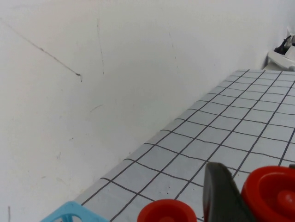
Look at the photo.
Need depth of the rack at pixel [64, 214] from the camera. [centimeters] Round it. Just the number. 25
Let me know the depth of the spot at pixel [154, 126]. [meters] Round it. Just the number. 0.41
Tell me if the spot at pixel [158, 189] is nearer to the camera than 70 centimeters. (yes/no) Yes
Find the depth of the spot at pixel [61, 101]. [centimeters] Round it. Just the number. 27
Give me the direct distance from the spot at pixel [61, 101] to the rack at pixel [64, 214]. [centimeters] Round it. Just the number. 10
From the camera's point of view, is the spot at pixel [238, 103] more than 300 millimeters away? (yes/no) Yes
